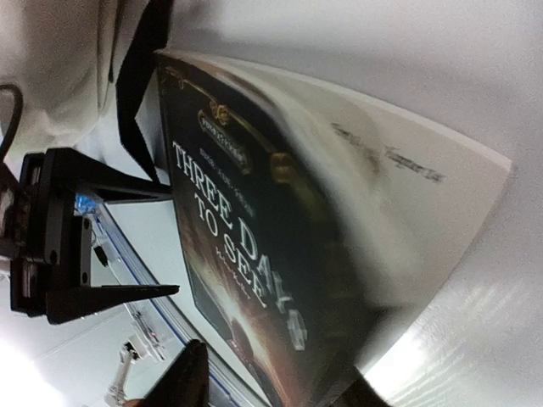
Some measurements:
<question>Assess if the spot at pixel x=421, y=252 is at a larger distance from the camera than the spot at pixel x=75, y=236.</question>
<answer>no</answer>
<question>Assess if the spot at pixel x=51, y=369 is at a larger distance from the camera than the spot at pixel x=446, y=167.</question>
<answer>yes</answer>
<question>Assess if the spot at pixel x=240, y=266 is at a larger distance from the camera than the spot at pixel x=497, y=323.</question>
<answer>yes</answer>
<question>Could you estimate how far the spot at pixel x=400, y=156 is from the camera?</question>
<answer>~69 mm</answer>
<question>how far is it the spot at pixel x=240, y=266 to the spot at pixel x=446, y=167</question>
<answer>~102 mm</answer>
